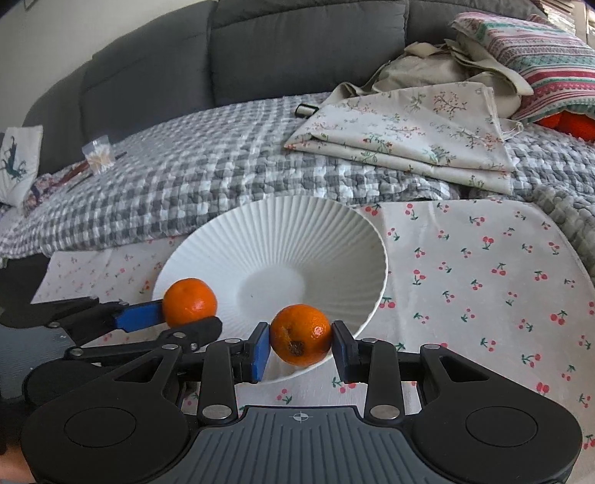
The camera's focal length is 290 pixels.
The camera's distance to pixel (350, 345) comes out to 9.9 cm.
Depth-wise, pixel (219, 85) exceeds pixel (305, 182) by 40.7 cm.
The front-to-back separation from pixel (534, 246) back to pixel (75, 119) is 60.5 cm.
From the viewpoint, pixel (164, 52) is farther than pixel (365, 103) by approximately 25.5 cm.
The straight-line distance between pixel (219, 85) and pixel (164, 52) is 25.2 cm.
